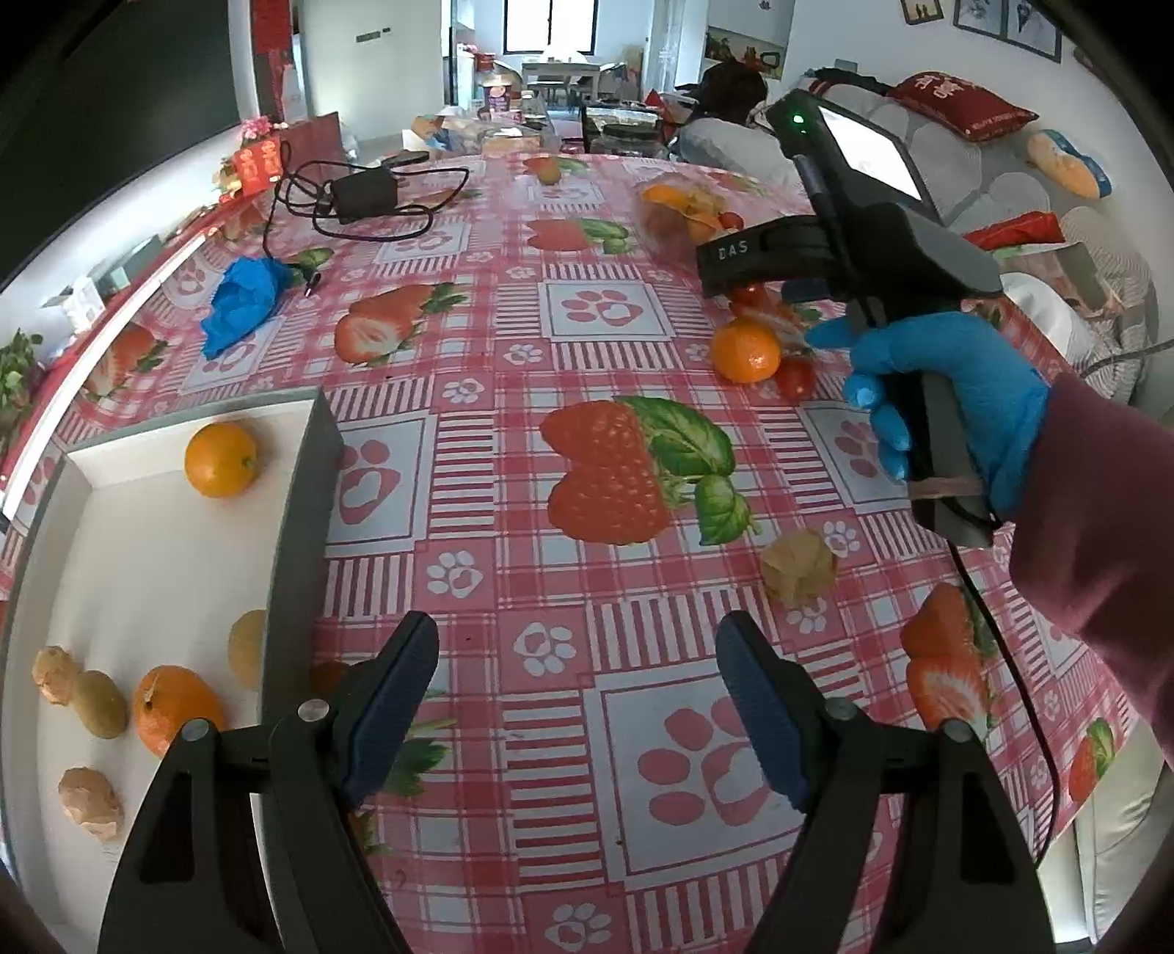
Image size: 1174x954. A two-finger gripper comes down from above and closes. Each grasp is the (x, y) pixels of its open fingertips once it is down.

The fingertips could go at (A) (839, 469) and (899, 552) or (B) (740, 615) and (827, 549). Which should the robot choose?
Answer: B

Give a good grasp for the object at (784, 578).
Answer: [[716, 623], [835, 534]]

